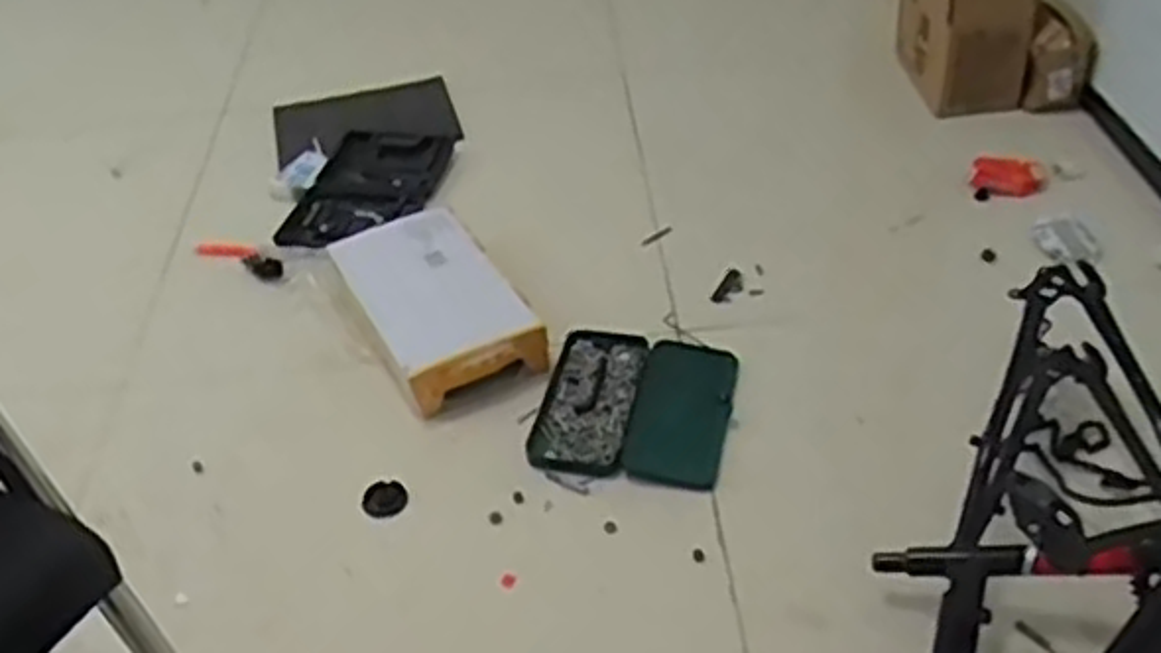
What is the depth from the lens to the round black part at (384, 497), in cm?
137.0
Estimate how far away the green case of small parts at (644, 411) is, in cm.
146.3
